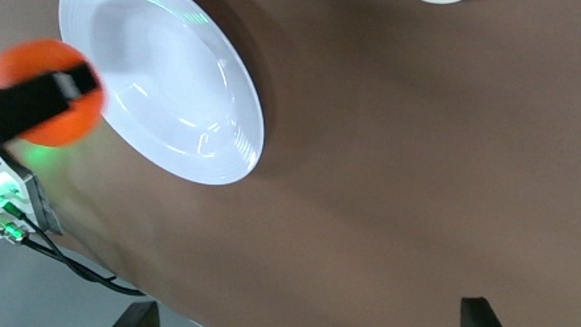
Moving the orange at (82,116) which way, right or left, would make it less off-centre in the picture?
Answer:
Right
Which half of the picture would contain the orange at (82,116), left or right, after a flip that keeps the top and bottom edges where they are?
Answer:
Right
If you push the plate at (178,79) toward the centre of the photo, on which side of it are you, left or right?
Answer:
Left
